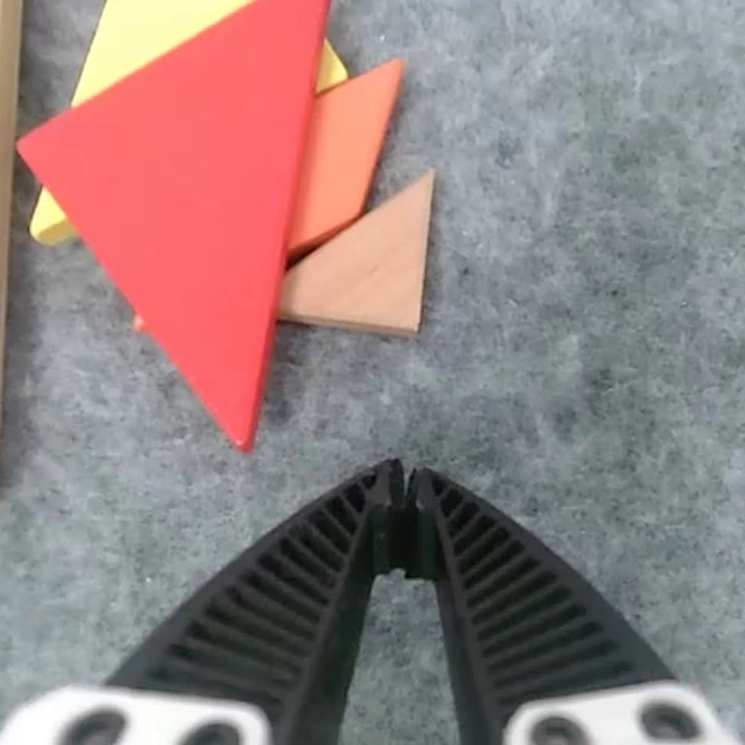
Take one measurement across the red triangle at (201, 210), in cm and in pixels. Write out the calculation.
Real size ~ 4.2 cm
Edge pixels: (45, 185), (289, 225)
Size in pixels = sqrt((289 - 45)**2 + (225 - 185)**2) = 247 px
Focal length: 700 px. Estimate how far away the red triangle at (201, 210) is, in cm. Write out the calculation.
Depth = focal length * real size / size in pixels = 700 * 4.2 / 247 = 11.9 cm
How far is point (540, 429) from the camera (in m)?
0.143
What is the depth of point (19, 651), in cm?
12.3
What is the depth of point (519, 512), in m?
0.140
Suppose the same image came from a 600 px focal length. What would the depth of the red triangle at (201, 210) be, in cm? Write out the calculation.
Depth = focal length * real size / size in pixels = 600 * 4.2 / 247 = 10.2 cm
